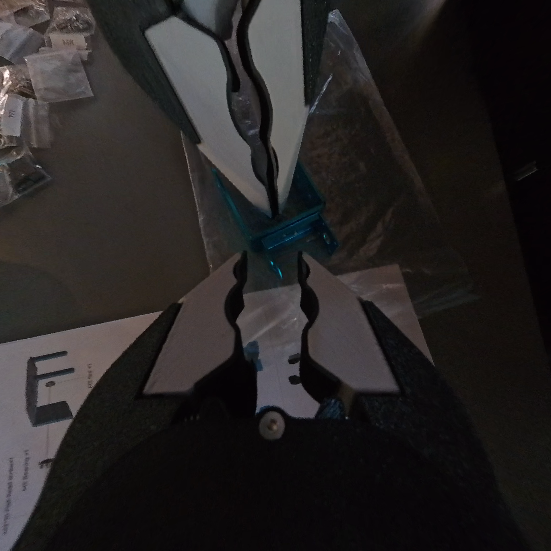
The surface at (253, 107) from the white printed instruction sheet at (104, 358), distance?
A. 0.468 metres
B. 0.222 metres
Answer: B
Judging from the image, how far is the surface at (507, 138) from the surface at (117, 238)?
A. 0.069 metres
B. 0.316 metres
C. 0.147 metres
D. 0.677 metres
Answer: B
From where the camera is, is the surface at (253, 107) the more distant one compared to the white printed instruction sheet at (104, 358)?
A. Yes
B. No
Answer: A
